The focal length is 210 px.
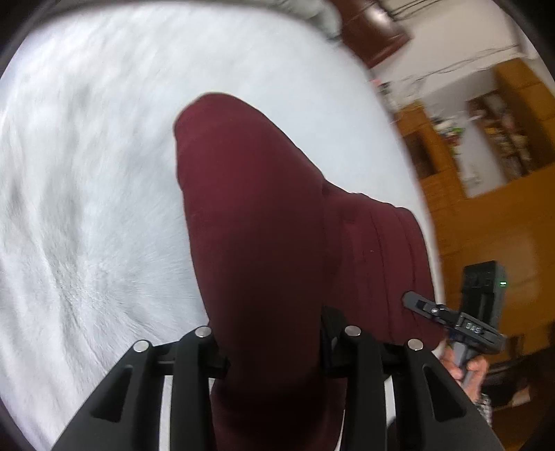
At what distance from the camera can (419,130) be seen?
1.638 metres

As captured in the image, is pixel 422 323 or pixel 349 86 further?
pixel 349 86

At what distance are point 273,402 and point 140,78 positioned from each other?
28.1 centimetres

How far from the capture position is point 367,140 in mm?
420

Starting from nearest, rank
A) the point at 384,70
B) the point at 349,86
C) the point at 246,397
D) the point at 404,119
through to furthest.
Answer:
the point at 246,397, the point at 349,86, the point at 384,70, the point at 404,119

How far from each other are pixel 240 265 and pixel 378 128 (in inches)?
26.08

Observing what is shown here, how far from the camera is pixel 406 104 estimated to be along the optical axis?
63.99 inches

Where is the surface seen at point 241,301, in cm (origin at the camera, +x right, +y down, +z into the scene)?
(-1.4, 2.6, 8.2)

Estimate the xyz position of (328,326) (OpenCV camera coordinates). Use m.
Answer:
(0.023, 0.039, 0.086)

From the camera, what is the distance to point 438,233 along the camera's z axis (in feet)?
4.727

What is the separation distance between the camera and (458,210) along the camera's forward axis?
4.333 feet

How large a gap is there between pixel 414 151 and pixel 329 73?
5.955ft

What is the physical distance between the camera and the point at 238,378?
0.247ft

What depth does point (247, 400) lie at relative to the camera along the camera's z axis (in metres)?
0.074

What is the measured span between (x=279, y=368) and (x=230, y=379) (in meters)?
0.022

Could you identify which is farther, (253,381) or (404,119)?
(404,119)

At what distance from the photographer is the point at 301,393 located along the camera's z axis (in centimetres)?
7.6

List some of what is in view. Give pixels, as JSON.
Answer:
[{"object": "white bed", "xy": [87, 208]}, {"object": "maroon pants", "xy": [257, 222]}]
